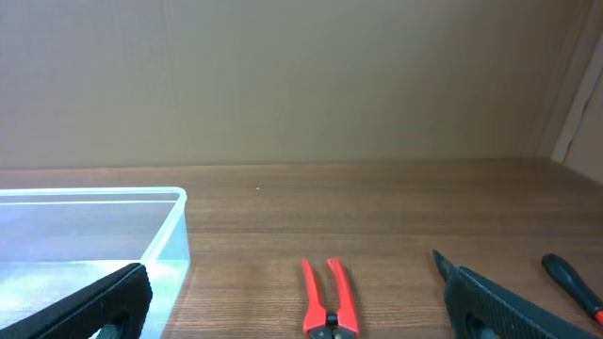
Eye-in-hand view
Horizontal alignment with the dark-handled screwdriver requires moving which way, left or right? right
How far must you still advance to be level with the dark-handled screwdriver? 18.0 cm
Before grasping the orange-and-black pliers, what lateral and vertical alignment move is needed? right 1.6 cm; down 17.1 cm
